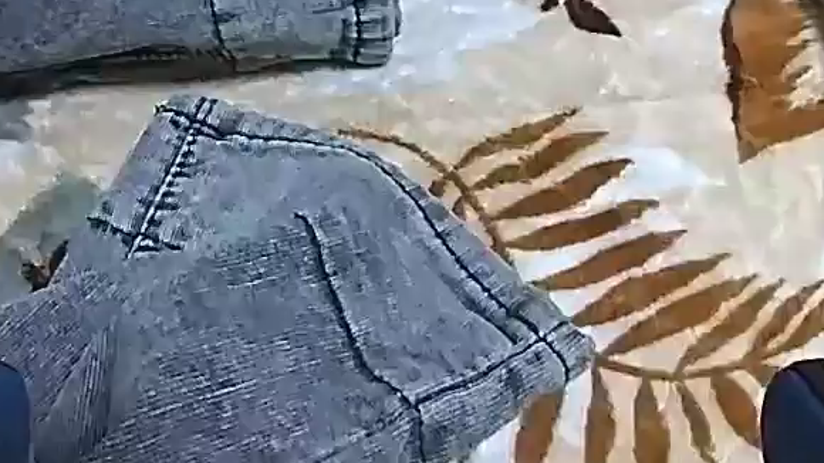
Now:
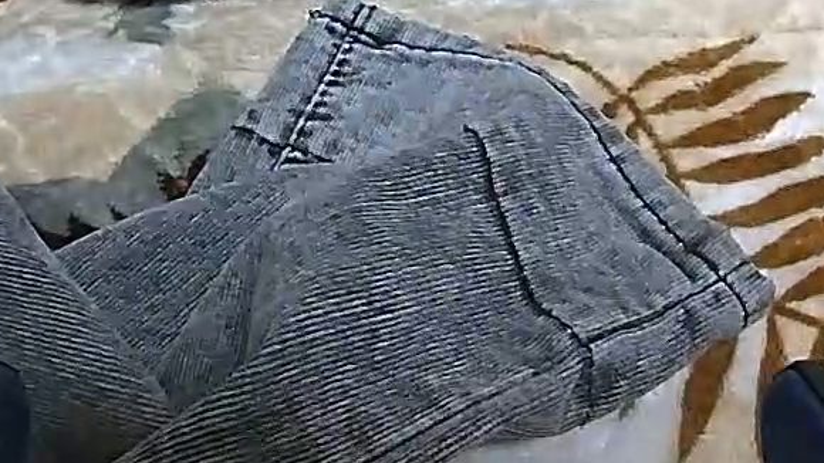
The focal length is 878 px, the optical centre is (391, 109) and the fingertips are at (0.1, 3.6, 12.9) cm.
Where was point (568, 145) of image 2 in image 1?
[395, 224]
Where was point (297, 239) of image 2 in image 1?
[146, 323]
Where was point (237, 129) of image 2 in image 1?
[93, 221]
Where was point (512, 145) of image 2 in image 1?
[340, 228]
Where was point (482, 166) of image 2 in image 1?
[313, 249]
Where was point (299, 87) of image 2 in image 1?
[147, 179]
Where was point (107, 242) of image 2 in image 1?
out of view
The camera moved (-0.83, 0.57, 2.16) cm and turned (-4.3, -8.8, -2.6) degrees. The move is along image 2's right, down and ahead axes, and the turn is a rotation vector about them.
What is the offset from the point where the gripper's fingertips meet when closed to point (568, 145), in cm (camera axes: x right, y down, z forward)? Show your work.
Same point in image 1: (395, 224)
Lens distortion: too large to triangulate
Depth by eye ≈ 22.1 cm
Right of the camera = (x - centre x) · depth / focal length = (568 - 391) · 22.1 / 878 = 4.5 cm
Down from the camera = (y - centre y) · depth / focal length = (145 - 109) · 22.1 / 878 = 0.9 cm
From the fingertips = (right, down, depth) - fingertips = (4.5, 0.9, 22.1) - (0.1, 3.6, 12.9) = (4.4, -2.7, 9.2) cm
Would closing now pinch that exact spot? no
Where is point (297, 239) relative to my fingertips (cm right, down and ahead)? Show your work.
Same point in image 1: (146, 323)
Lens distortion: too large to triangulate
Depth by eye ≈ 18.3 cm
Right of the camera = (x - centre x) · depth / focal length = (297 - 391) · 18.3 / 878 = -2.0 cm
Down from the camera = (y - centre y) · depth / focal length = (239 - 109) · 18.3 / 878 = 2.7 cm
From the fingertips = (right, down, depth) - fingertips = (-2.0, 2.7, 18.3) - (0.1, 3.6, 12.9) = (-2.1, -0.9, 5.4) cm
Would closing now pinch that exact spot? no
